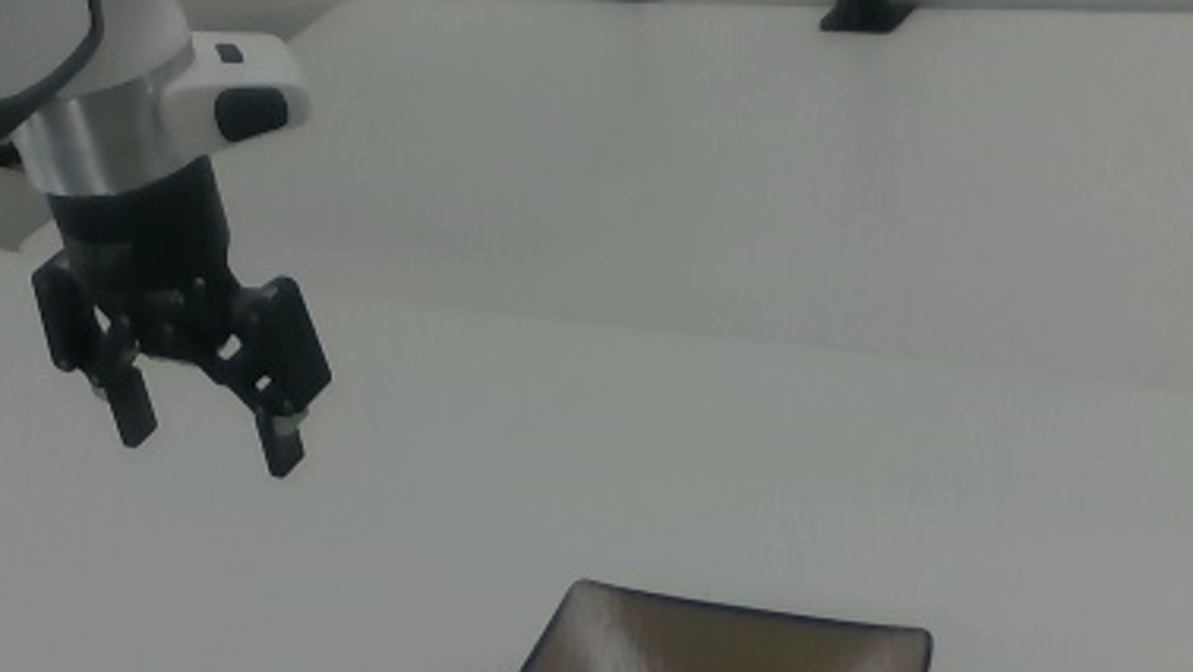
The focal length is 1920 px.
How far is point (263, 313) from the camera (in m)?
0.86
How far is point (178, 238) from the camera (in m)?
0.85
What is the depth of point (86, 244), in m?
0.85
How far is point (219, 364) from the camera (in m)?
0.89
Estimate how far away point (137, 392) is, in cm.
96.7
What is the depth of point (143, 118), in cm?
81.3
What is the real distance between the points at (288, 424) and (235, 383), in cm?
3.4
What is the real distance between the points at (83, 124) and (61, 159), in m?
0.02
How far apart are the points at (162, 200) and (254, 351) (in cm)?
9.6
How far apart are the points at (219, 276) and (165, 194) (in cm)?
5.3
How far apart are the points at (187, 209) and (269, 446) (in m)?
0.13
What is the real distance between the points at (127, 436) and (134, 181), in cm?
18.3
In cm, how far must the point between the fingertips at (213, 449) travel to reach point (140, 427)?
4.4
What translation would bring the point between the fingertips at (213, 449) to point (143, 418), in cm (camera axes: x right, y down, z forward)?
-3.8, -1.6, 1.8
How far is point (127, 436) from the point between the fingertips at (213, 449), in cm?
4.6
